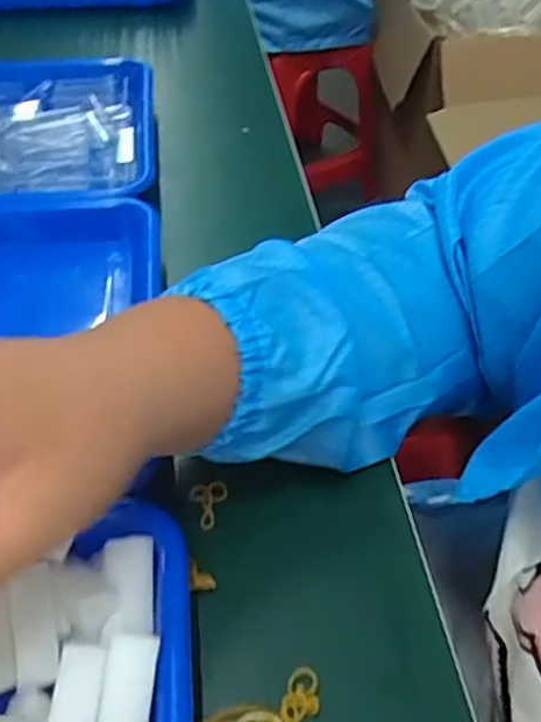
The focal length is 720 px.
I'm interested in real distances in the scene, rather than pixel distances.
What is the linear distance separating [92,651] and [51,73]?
557 mm

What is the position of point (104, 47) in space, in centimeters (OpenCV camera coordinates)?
(-19.5, -36.7, 80.4)

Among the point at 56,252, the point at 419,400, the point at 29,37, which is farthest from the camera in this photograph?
the point at 29,37

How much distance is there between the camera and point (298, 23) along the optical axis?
1504mm

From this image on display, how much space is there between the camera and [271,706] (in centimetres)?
29.3

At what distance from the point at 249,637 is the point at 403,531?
0.09 m

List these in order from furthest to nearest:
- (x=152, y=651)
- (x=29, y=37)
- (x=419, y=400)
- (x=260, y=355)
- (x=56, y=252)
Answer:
(x=29, y=37) → (x=56, y=252) → (x=419, y=400) → (x=260, y=355) → (x=152, y=651)

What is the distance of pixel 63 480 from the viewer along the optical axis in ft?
0.77

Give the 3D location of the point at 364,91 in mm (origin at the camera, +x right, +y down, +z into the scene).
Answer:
(222, -639, 1663)

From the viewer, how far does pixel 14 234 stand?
49.0 centimetres

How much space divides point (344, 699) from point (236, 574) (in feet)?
0.22

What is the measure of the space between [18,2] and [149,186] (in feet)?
1.57

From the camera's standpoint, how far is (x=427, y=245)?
14.87 inches

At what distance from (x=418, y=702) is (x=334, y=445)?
0.11 metres

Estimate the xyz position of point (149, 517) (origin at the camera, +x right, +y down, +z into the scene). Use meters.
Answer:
(-0.053, 0.068, 0.318)

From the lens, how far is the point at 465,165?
0.39m

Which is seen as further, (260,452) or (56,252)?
(56,252)

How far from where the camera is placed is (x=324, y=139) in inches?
82.66

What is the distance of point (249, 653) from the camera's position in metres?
0.31

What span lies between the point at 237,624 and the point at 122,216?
29.1cm

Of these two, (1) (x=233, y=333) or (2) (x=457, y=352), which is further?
(2) (x=457, y=352)

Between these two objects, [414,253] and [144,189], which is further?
[144,189]

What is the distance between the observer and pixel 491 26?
1337 millimetres
